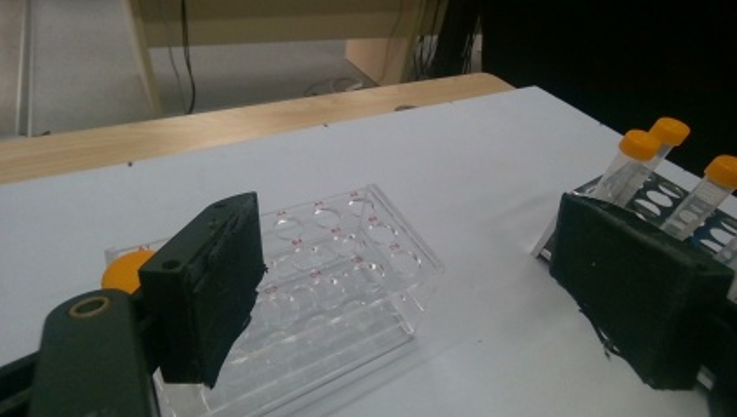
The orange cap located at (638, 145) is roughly 2.0 cm across.
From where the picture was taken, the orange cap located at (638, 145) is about 23.7 cm away.
